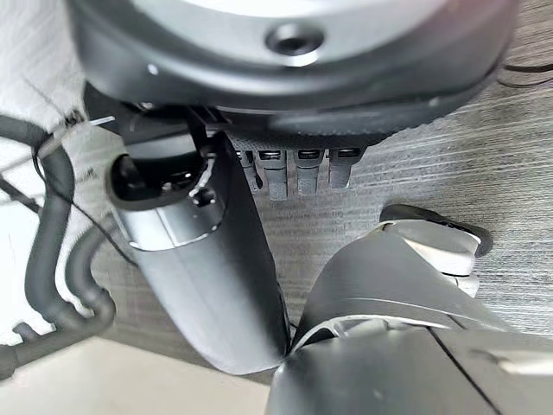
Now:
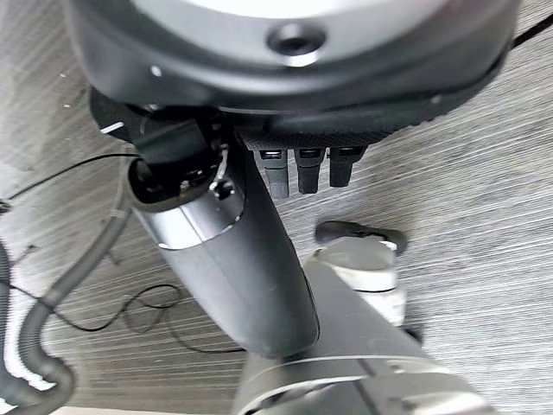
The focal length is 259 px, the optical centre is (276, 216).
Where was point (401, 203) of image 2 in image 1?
[496, 198]
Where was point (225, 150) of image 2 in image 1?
on the gripper
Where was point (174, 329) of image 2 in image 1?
hidden
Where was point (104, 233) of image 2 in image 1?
hidden
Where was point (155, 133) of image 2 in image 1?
on the gripper
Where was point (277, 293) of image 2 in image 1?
on the gripper
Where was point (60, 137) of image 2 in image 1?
hidden
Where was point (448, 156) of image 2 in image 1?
out of view
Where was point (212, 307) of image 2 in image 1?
on the gripper
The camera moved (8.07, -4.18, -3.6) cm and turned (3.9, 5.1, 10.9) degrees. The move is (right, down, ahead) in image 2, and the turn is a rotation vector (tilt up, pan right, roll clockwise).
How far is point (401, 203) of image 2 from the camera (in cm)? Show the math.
Same point in image 1: (496, 198)
Lens distortion: small
Corrected for the turn = (496, 198) rotated by (-3.9, -5.1, -10.9) degrees = (453, 180)
Parallax in x = 453 − 401 = 52 px
Pixels from centre = 453 − 276 = 177 px
Depth = (focal length × move right − pixels from centre × move ahead) ÷ parallax = (259 × 8.07 − 177 × (-3.6)) ÷ 52 = (2090.13 − (-637.2)) ÷ 52 = 2727.33 ÷ 52 = 52.4 cm
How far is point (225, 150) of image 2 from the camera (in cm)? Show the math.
Same point in image 1: it moves with the camera, so can't triangulate
Depth ≈ 6.0 cm
